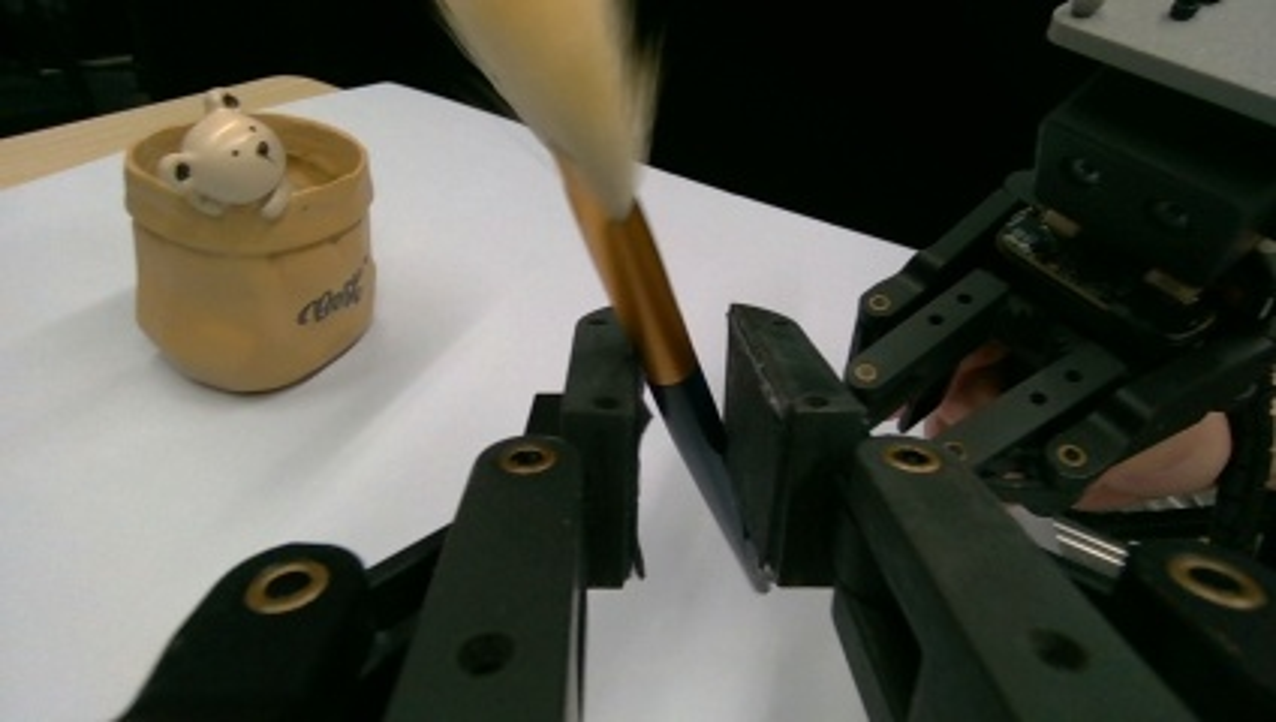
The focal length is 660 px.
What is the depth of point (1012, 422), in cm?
14.0
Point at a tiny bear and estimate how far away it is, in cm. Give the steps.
Location: (227, 169)
Endpoints: (198, 208), (265, 127)
Size in pixels = √((265 − 198)² + (208 − 127)²) = 105 px
Actual size ≈ 3.2 cm
Depth = focal length × actual size / size in pixels = 660 × 3.2 / 105 = 20.1 cm
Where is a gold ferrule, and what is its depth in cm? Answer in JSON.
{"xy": [627, 263], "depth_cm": 8.9}
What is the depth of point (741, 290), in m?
0.382
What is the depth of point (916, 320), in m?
0.162
